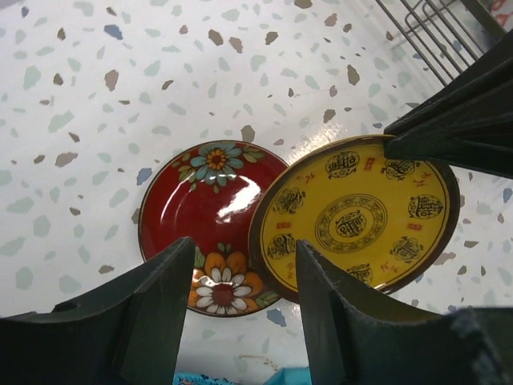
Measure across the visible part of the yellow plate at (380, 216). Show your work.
Real size: about 14.8 cm
Edge pixels: (251, 227), (459, 205)
Size in the image = sqrt((459 - 251)^2 + (227 - 205)^2) = 209 px
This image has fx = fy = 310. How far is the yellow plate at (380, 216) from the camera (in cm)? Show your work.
Depth = focal length * real size / size in the image = 310 * 14.8 / 209 = 22.0 cm
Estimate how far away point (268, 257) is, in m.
0.229
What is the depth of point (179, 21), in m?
0.330
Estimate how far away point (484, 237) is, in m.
0.342
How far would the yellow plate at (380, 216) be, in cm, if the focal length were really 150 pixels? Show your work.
Depth = focal length * real size / size in the image = 150 * 14.8 / 209 = 10.6 cm
